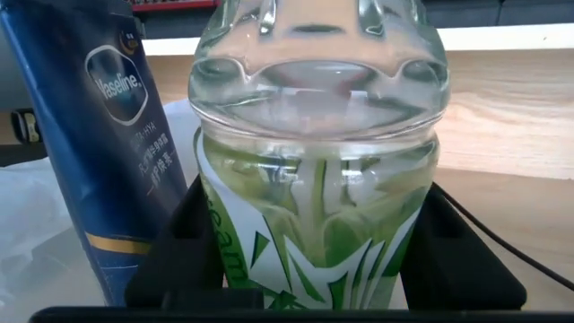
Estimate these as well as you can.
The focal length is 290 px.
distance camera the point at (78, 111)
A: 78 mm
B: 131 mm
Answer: A
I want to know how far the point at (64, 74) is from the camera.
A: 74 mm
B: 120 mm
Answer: A
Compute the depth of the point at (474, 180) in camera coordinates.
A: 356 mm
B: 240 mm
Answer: A
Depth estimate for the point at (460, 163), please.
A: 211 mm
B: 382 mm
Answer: B
